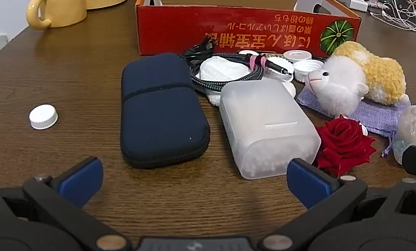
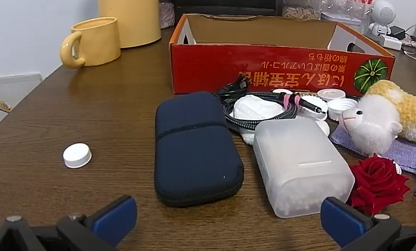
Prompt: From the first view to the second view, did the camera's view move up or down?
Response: Up.

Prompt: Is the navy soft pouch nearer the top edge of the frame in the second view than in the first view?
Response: No.

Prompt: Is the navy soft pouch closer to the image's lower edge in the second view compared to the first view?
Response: Yes.

